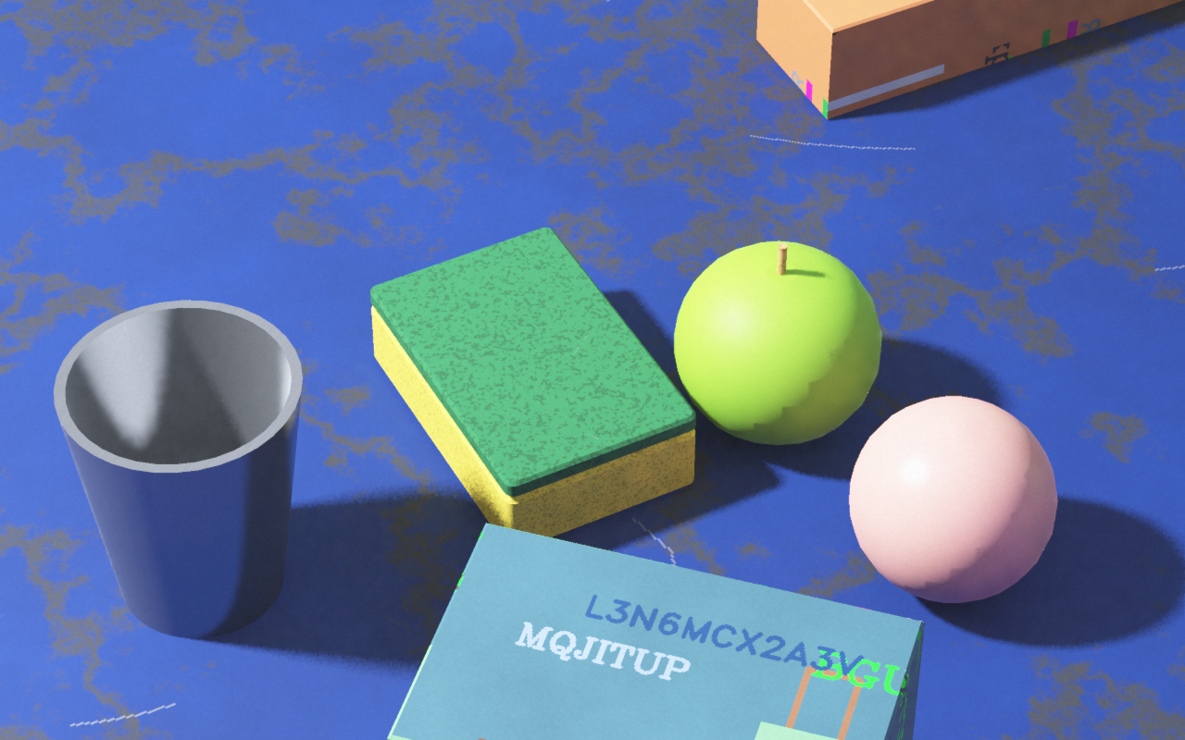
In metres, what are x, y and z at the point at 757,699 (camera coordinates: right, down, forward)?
(0.039, 0.079, 0.772)

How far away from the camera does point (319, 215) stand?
102.0cm

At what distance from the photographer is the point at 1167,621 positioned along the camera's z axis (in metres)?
0.90

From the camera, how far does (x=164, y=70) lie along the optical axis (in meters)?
1.07

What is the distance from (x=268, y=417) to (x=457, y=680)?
5.45 inches

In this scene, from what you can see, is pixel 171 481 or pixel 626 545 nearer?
pixel 171 481

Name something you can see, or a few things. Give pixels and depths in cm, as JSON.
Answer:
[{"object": "sponge", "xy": [533, 386], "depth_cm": 92.3}]

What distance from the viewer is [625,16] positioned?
1.09 metres

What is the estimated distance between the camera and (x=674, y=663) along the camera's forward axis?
78.0cm

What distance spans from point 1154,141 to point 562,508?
25.8cm

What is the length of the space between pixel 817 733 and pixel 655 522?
0.17m

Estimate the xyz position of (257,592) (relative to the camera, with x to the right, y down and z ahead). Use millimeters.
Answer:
(-92, 61, 889)

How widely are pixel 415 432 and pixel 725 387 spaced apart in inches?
3.81

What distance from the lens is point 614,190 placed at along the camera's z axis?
40.51 inches

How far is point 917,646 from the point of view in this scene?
2.580 ft

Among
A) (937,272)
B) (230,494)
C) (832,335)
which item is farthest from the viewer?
(937,272)

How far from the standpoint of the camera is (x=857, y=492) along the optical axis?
2.897ft

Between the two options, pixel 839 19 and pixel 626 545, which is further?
pixel 839 19
